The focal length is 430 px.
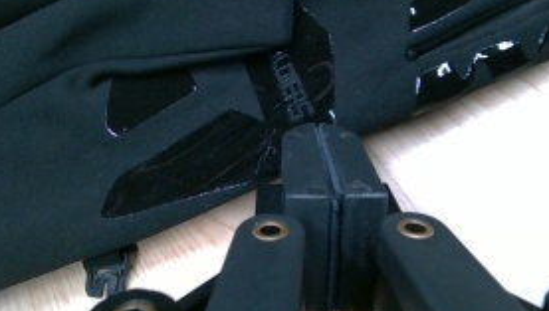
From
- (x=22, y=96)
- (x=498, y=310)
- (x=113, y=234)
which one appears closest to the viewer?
(x=498, y=310)

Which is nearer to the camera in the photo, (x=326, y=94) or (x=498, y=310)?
(x=498, y=310)

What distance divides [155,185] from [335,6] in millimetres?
73

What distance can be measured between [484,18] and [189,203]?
89mm

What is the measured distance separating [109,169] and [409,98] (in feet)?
0.242

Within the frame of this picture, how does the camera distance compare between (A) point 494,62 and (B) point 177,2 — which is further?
(B) point 177,2

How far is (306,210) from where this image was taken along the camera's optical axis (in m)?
0.070

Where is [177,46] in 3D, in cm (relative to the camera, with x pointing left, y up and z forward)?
(2.9, 3.2, 12.6)

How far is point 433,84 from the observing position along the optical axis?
10.1 cm

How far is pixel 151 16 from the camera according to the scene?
0.133 meters

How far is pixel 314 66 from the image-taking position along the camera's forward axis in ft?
0.368

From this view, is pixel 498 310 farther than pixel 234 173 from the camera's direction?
No

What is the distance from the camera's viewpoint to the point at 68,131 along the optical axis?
113 millimetres

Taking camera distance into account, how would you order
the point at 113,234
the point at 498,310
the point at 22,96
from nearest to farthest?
the point at 498,310
the point at 113,234
the point at 22,96

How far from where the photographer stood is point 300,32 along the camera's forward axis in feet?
0.404

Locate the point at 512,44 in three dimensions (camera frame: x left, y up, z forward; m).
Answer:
(-0.057, 0.026, 0.100)

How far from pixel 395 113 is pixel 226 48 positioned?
52mm

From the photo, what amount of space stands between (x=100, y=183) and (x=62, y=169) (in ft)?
0.038

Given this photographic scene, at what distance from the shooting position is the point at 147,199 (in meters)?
0.100

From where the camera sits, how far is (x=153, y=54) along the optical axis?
12.6cm

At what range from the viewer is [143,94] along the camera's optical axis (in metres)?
0.118

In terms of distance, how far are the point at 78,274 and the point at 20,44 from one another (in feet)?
0.232

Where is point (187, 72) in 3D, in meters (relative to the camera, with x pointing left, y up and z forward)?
(0.025, 0.024, 0.124)
